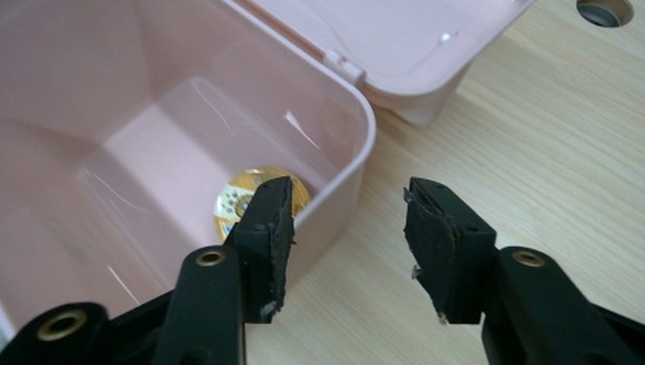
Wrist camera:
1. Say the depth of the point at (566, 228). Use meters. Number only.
0.243
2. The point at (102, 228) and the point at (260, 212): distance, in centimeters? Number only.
24.1
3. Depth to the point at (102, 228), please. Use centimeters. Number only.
26.1
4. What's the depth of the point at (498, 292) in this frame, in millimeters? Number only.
67
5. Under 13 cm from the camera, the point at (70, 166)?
no
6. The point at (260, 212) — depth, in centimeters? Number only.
8.2
